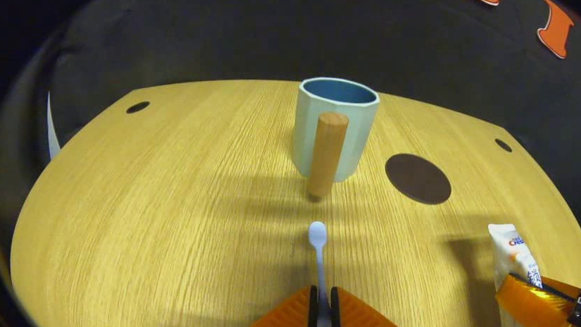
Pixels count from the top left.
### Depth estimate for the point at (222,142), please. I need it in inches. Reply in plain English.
The point at (222,142) is at a depth of 11.0 inches.

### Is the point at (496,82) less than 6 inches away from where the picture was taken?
no

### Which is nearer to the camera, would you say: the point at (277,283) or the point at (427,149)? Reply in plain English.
For the point at (277,283) versus the point at (427,149), closer to the camera is the point at (277,283).

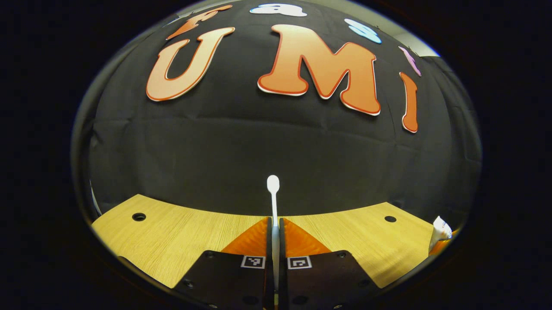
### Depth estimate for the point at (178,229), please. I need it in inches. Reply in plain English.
The point at (178,229) is at a depth of 10.9 inches.

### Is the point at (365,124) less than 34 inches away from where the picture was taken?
yes

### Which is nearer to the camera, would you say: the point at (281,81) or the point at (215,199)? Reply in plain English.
For the point at (281,81) versus the point at (215,199), closer to the camera is the point at (281,81).

